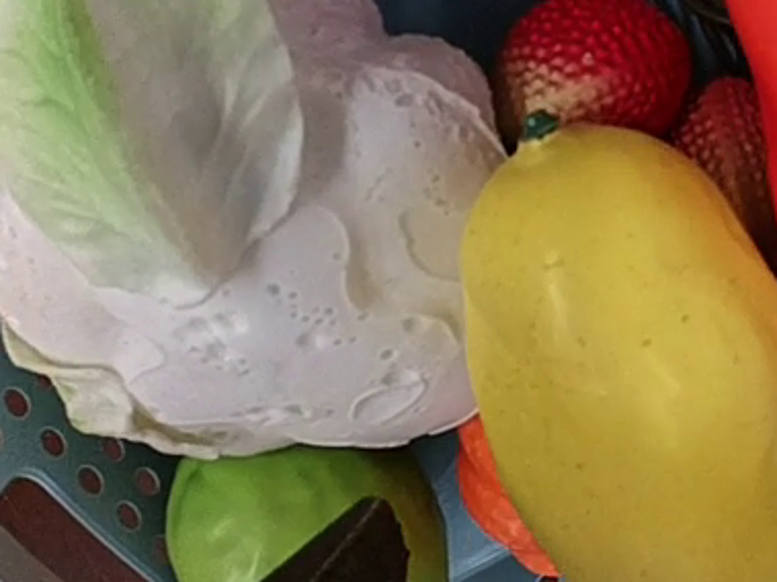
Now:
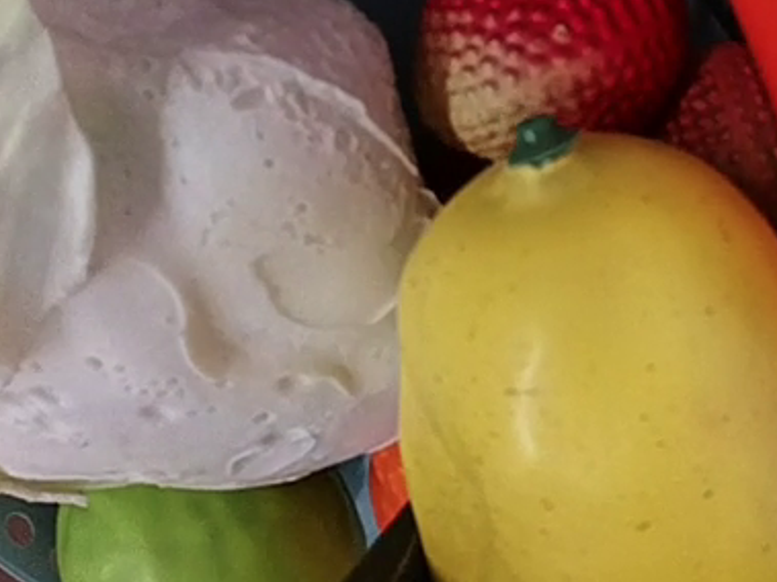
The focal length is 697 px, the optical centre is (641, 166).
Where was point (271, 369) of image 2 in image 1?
[400, 310]
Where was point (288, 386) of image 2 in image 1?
[411, 326]
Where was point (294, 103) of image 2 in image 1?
[434, 105]
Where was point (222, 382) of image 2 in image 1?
[364, 315]
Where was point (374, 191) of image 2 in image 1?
[483, 174]
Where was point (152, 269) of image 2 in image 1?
[331, 214]
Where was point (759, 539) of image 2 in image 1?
[757, 391]
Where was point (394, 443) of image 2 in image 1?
[480, 412]
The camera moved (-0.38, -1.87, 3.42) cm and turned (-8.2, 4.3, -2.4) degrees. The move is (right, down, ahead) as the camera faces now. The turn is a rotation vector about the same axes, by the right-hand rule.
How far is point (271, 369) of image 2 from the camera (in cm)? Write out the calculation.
In image 1: (400, 310)
Lens distortion: too large to triangulate
Depth ~ 7.5 cm
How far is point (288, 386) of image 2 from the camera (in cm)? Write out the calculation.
In image 1: (411, 326)
Lens distortion: too large to triangulate
Depth ~ 7.8 cm
